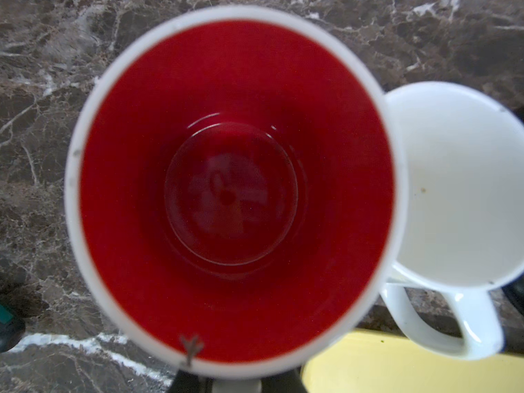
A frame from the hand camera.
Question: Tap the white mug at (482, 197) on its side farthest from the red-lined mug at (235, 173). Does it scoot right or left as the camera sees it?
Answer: Left

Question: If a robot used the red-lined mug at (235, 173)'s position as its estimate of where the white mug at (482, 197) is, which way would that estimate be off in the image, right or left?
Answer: Left

